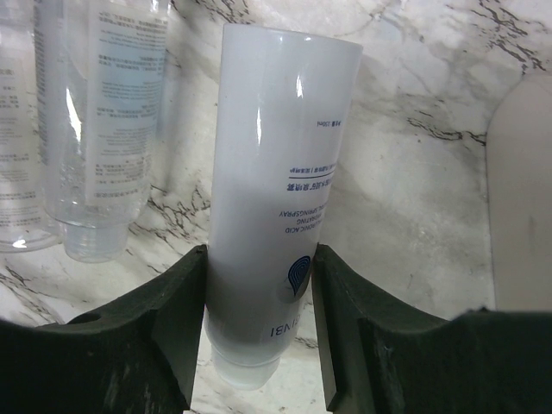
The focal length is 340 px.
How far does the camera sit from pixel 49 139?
0.12 metres

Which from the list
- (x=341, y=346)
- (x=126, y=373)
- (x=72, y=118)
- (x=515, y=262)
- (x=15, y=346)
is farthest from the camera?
(x=515, y=262)

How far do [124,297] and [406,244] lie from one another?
11.5 cm

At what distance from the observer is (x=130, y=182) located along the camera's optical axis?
13.4cm

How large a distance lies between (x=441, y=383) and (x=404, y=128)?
109 mm

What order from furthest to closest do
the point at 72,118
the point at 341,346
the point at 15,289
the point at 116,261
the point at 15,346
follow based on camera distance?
the point at 15,289 > the point at 116,261 > the point at 72,118 > the point at 341,346 > the point at 15,346

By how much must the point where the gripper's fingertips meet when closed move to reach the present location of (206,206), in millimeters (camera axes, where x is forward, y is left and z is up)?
(14, 29, 21)

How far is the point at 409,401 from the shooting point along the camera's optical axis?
50 millimetres

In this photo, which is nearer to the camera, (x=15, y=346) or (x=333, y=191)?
(x=15, y=346)

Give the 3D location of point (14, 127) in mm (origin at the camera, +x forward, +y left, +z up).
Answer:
(130, 103, 32)

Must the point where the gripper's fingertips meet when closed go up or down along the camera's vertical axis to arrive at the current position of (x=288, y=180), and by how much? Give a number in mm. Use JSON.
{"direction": "up", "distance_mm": 28}

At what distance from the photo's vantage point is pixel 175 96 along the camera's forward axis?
0.14 metres

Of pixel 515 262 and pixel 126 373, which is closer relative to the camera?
pixel 126 373

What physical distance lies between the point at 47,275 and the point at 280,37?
20.6 cm

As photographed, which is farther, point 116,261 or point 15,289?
point 15,289

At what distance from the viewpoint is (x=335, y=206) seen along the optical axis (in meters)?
0.15

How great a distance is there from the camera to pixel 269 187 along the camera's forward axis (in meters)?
0.10

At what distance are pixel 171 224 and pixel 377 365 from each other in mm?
138

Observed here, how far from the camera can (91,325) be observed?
0.07 meters

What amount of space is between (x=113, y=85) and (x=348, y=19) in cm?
8.5

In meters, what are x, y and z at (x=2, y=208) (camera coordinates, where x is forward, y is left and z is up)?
(0.140, 0.116, 0.000)

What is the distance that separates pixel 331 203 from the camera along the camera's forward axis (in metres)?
0.15

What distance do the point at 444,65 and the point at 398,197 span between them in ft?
0.17

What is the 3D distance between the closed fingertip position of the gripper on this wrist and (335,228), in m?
0.03

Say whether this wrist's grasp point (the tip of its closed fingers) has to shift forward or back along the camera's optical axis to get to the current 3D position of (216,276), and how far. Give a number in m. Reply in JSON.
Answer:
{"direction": "back", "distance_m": 0.024}

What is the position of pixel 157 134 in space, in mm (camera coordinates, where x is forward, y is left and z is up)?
(154, 55, 34)

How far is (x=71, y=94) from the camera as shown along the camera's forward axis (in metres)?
0.11
